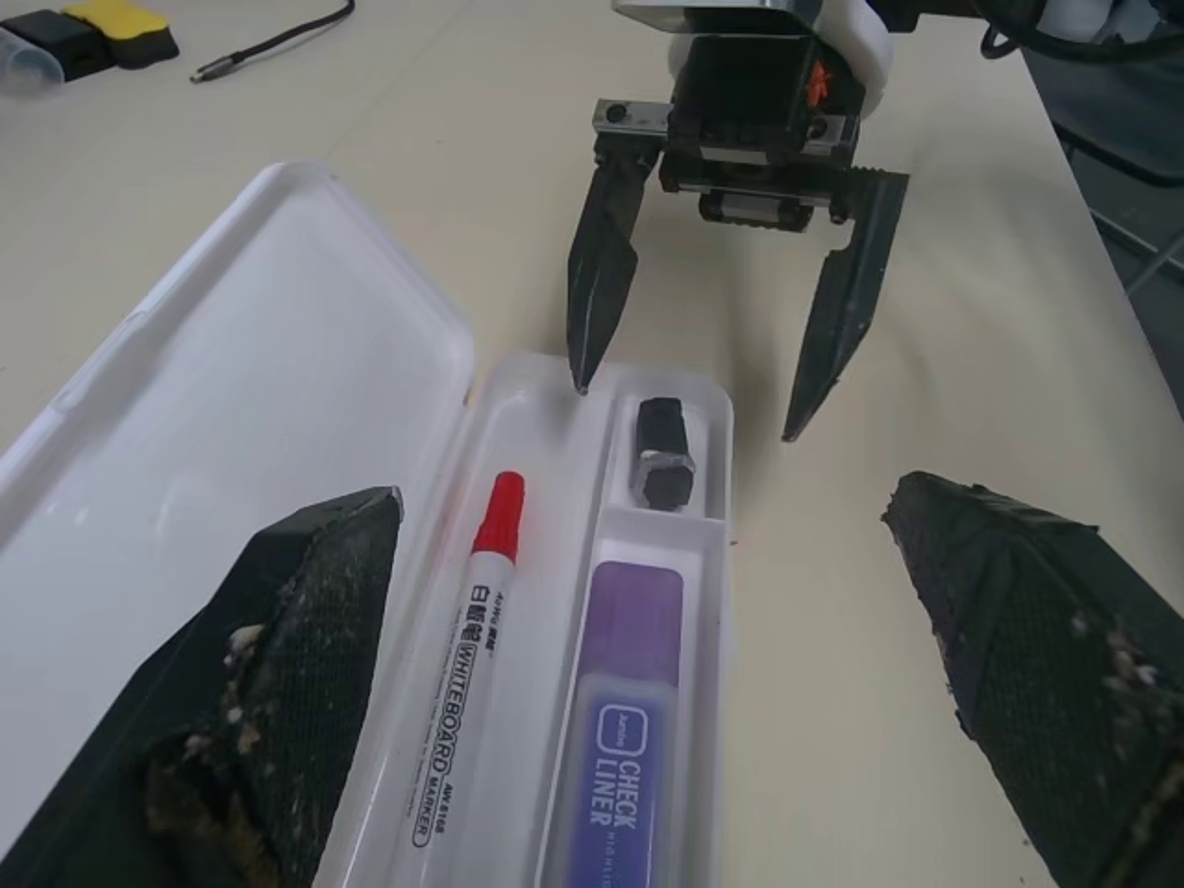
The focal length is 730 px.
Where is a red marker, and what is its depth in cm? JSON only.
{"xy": [426, 851], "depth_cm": 16.2}
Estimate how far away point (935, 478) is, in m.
0.097
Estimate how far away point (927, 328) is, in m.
0.301
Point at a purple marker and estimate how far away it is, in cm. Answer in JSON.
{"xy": [618, 759], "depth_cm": 17.2}
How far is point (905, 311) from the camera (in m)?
0.306
